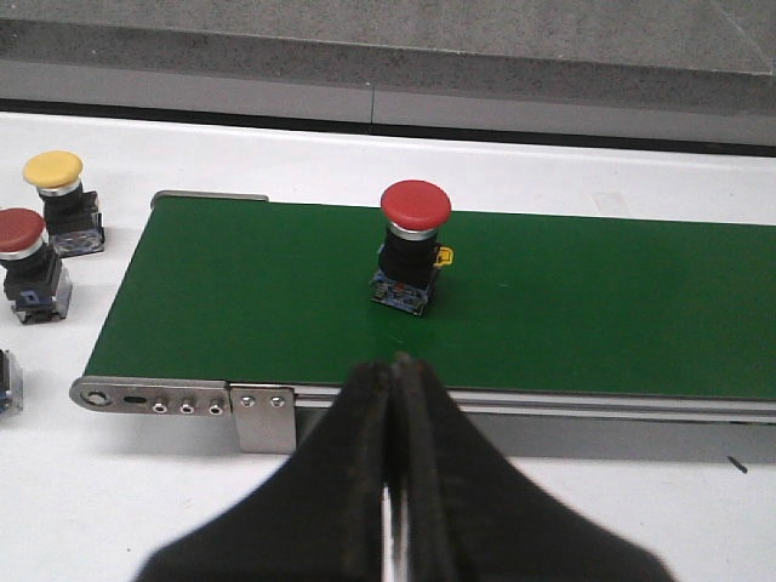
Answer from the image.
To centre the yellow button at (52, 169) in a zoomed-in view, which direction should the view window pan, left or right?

left

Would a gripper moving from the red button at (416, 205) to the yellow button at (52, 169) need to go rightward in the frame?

no

